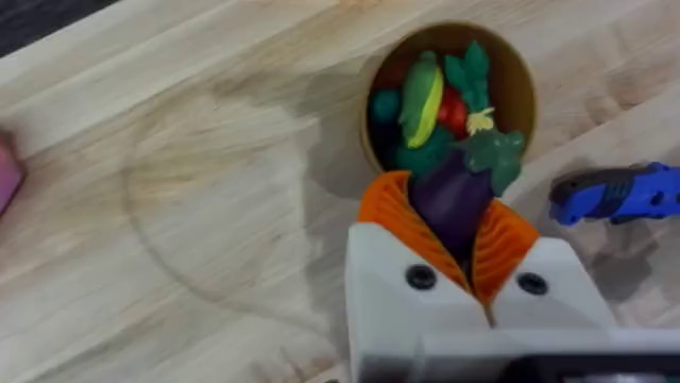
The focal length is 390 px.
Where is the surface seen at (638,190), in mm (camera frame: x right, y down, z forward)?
(303, -5, 389)

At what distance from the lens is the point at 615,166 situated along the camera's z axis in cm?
42.2

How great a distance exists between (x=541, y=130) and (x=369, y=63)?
0.198 m

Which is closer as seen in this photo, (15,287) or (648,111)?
(15,287)

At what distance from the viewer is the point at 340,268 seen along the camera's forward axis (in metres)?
0.390

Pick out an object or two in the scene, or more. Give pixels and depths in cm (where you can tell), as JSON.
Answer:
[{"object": "vegetable", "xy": [452, 192]}, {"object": "bucket", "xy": [519, 90], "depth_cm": 32.8}]

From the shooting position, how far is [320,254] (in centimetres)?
38.9

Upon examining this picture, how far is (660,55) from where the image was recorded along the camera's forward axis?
1.417 feet

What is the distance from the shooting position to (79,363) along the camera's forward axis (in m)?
0.365

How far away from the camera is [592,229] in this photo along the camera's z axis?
0.418 meters

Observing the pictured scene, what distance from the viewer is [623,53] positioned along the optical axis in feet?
1.403

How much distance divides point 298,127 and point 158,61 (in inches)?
5.93

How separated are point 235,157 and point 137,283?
0.500 ft

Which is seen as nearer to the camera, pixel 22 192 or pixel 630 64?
pixel 22 192

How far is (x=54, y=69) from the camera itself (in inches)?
14.66

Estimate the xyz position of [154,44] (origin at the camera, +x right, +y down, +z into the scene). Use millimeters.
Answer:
(-180, -149, 382)

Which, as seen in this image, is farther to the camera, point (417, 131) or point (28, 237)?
point (28, 237)

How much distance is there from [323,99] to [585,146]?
0.947 ft
